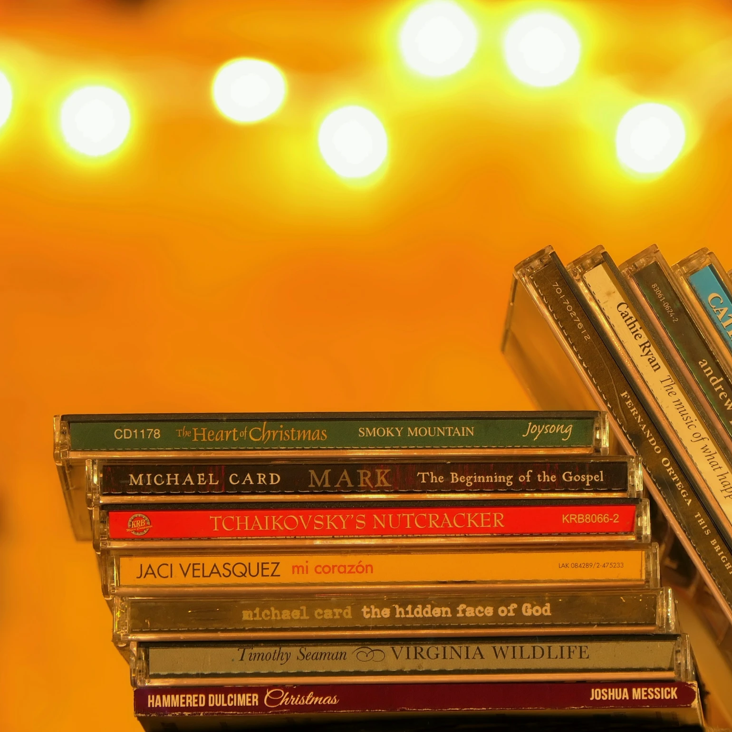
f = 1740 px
What's the overall length of the dark red cd spine at [402, 700]? Report lengths in cm. -> 12.3 cm
